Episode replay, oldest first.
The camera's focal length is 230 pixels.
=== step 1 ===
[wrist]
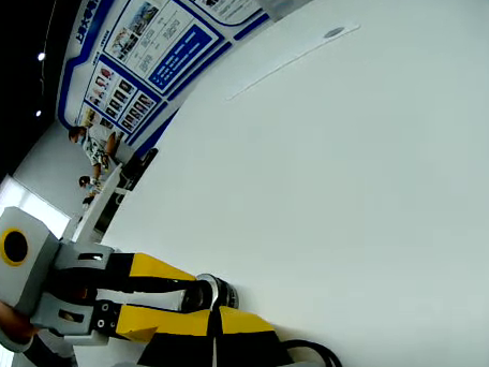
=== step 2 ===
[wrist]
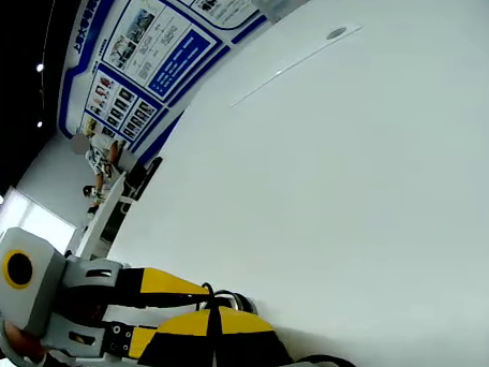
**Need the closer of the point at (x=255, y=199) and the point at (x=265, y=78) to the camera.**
The point at (x=255, y=199).

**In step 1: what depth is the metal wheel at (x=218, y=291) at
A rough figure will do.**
About 122 mm.

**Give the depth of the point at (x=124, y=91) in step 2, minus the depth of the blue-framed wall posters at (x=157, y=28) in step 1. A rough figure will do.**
682 mm.

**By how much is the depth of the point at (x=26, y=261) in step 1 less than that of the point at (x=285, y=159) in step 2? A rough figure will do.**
111 mm.

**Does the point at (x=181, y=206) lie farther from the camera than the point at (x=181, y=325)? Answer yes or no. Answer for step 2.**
Yes.

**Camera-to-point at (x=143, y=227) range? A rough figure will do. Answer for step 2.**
About 411 mm.

